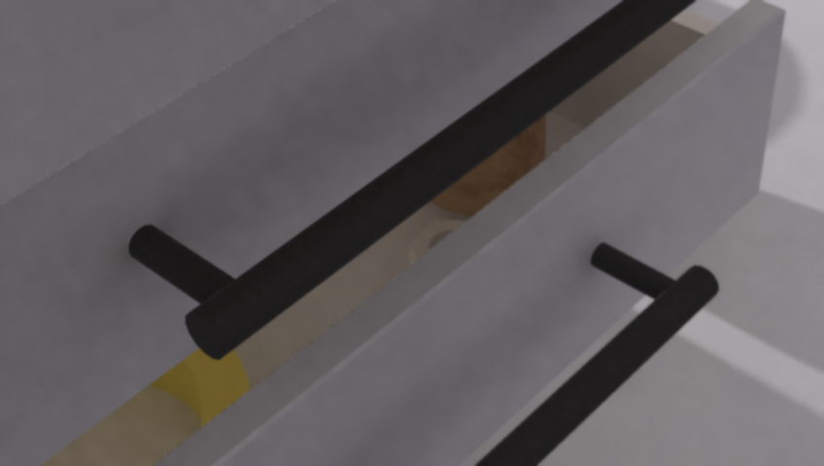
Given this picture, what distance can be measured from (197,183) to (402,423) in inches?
4.36

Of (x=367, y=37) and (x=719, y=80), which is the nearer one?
(x=367, y=37)

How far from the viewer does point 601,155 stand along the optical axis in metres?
0.406

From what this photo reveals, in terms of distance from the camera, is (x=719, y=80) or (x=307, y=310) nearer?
(x=719, y=80)

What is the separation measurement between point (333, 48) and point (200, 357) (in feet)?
0.455

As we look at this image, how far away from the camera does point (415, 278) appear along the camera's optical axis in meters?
0.372

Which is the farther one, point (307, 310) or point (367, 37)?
point (307, 310)

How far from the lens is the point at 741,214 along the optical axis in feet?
2.199

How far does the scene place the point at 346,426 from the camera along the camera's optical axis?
0.364 metres

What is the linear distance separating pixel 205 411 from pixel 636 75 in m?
0.195

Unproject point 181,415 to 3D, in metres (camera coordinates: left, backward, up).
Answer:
(0.070, -0.440, -0.055)

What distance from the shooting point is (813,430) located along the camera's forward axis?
57.3 cm

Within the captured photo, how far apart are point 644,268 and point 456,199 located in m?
0.096

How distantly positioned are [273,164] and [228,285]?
4.6 cm

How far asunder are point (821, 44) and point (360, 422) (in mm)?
484

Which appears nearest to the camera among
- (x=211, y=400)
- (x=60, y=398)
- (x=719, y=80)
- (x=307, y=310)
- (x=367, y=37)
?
(x=60, y=398)

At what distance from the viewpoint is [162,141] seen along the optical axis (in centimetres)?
29.0

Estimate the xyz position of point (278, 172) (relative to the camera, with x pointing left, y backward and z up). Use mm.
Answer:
(30, -322, 13)

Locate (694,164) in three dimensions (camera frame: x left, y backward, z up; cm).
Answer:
(-8.8, -45.4, 2.1)

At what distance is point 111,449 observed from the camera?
0.431m

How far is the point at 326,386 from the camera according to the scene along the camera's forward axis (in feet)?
1.145

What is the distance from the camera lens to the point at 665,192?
44.7cm

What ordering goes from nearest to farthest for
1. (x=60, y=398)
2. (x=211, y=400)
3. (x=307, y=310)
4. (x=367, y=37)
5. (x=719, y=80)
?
(x=60, y=398), (x=367, y=37), (x=211, y=400), (x=719, y=80), (x=307, y=310)
